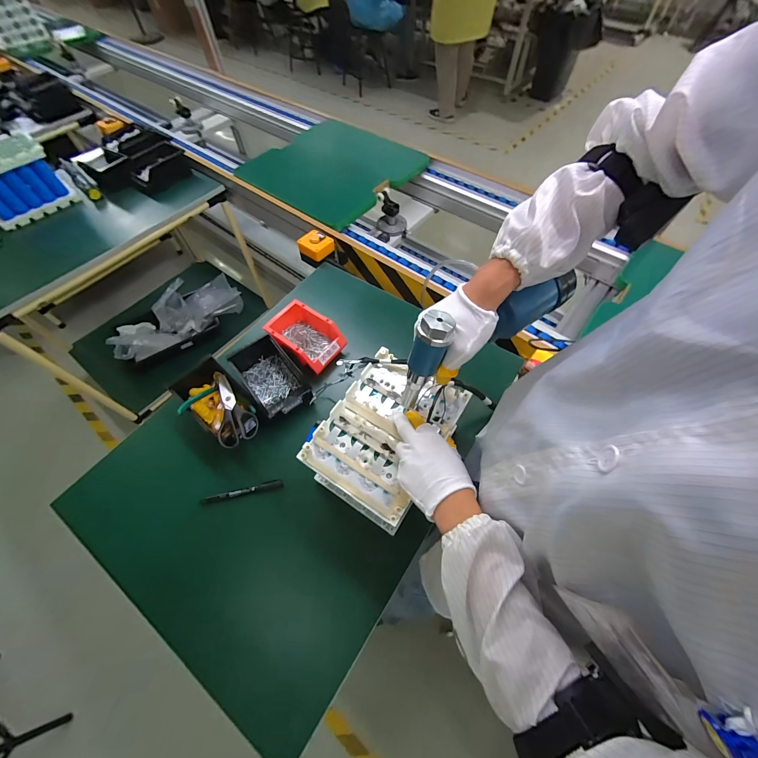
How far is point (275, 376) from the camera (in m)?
0.660
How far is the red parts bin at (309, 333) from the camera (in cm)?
72.8
